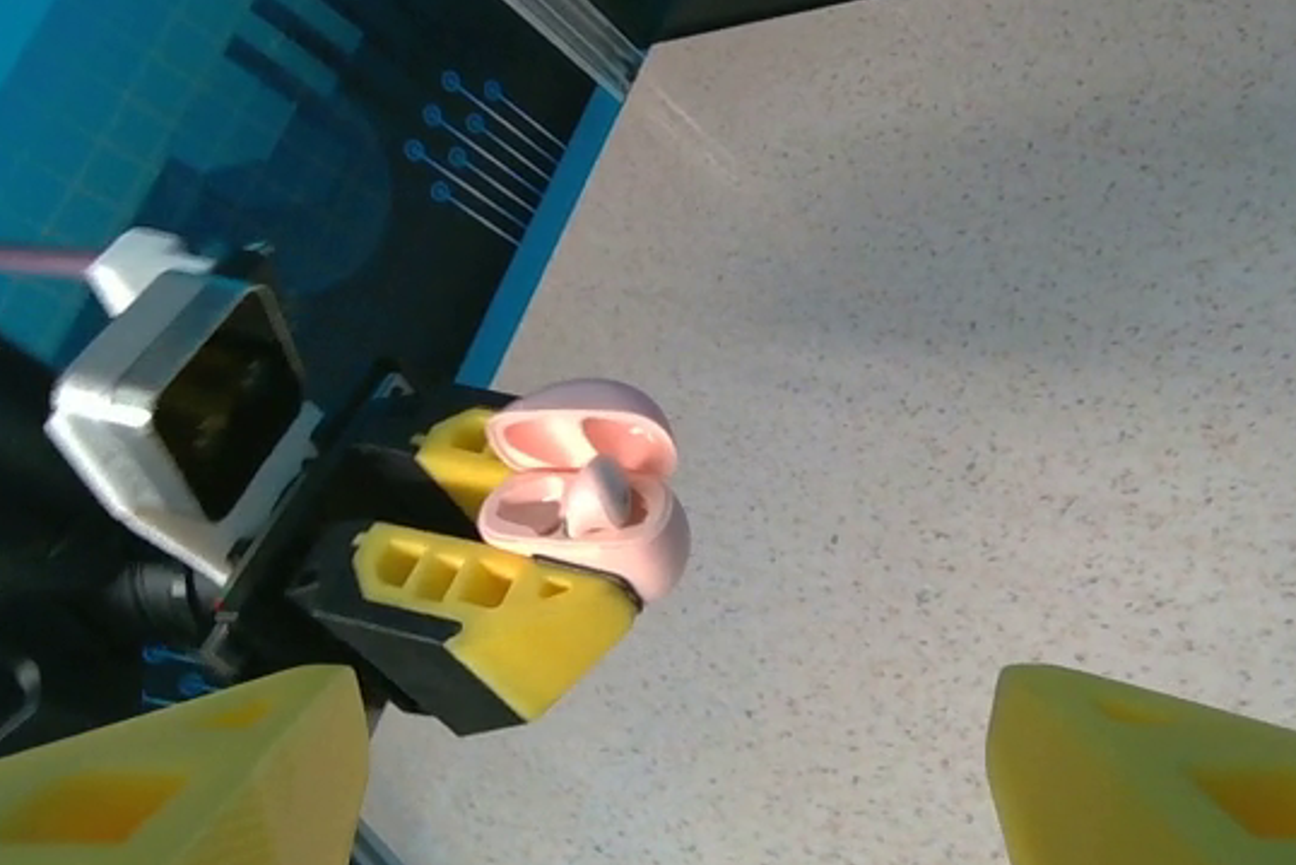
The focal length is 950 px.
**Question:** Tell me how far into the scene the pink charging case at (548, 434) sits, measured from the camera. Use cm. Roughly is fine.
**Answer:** 22 centimeters

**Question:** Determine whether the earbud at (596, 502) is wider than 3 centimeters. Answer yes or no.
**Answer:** No

